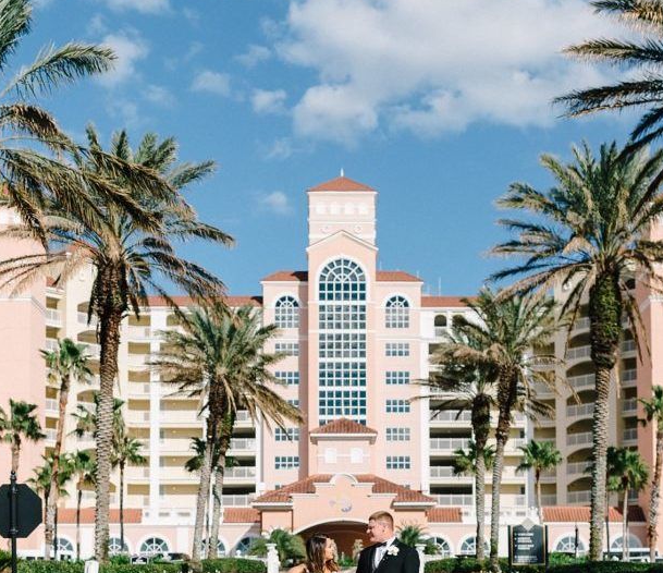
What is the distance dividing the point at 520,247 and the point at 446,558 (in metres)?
36.2

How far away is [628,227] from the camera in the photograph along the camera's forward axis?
119ft

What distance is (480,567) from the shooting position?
202ft

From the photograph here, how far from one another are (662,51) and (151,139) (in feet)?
61.3

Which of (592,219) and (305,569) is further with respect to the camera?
(592,219)

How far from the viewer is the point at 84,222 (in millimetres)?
30856

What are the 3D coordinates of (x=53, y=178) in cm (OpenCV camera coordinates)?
(-539, -210, 2515)

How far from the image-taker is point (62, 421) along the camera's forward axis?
5925 cm

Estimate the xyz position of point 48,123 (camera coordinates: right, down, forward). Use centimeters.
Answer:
(-525, -302, 2405)

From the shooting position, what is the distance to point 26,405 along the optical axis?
6066cm

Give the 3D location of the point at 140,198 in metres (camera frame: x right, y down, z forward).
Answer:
(-5.04, -2.32, 34.21)

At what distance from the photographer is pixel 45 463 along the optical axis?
7780 centimetres

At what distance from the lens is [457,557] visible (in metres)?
66.7

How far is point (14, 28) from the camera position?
80.6 ft

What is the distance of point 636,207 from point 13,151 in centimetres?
1850

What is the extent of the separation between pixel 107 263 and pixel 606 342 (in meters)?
14.4

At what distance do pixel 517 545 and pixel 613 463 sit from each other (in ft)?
122

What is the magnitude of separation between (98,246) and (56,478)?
30.1m

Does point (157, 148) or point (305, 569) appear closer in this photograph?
point (305, 569)

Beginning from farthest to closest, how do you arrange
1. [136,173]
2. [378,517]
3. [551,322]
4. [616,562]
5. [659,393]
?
[659,393] > [551,322] > [616,562] > [136,173] > [378,517]

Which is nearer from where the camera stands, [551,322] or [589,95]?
[589,95]

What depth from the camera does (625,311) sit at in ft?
128

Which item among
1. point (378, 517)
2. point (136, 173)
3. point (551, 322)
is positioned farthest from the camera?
point (551, 322)
